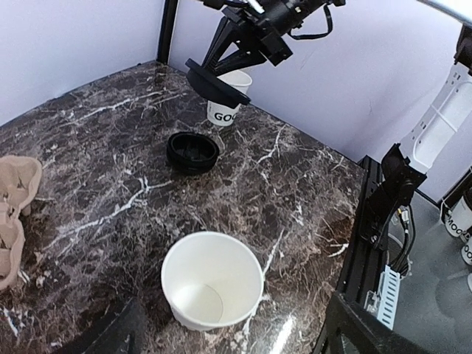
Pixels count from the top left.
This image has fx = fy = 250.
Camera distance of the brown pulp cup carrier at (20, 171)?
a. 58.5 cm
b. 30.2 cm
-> b. 30.2 cm
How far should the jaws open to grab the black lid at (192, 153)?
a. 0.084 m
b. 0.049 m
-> a. 0.084 m
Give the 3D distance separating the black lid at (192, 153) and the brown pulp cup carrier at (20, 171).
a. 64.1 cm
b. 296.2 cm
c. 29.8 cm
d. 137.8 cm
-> c. 29.8 cm
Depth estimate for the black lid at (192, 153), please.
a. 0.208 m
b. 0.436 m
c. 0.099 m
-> b. 0.436 m
